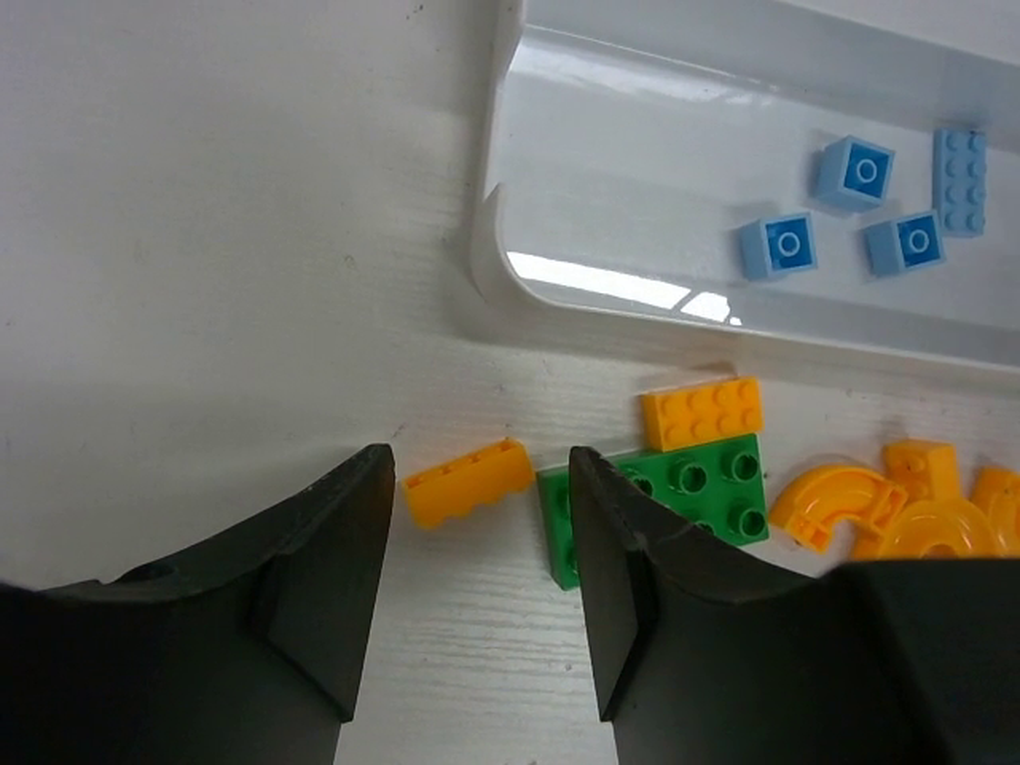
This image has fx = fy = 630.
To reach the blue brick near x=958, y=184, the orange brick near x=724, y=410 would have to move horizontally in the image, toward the right.
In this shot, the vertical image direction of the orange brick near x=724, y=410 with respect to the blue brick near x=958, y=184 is down.
